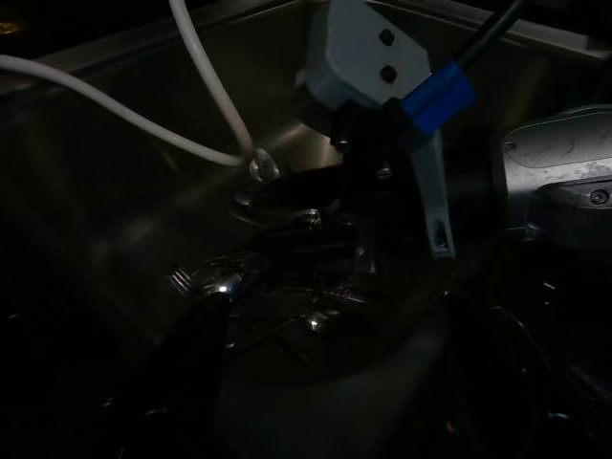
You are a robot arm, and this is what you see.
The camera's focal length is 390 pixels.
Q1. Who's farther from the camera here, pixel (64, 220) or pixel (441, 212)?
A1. Pixel (64, 220).

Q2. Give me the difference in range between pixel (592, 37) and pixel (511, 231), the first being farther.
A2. 10.3 inches.

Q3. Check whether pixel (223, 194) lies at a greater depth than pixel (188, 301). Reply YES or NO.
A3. YES.

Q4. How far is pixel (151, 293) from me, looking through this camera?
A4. 15.6 inches.

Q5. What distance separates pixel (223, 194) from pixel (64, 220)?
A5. 7.5 inches.

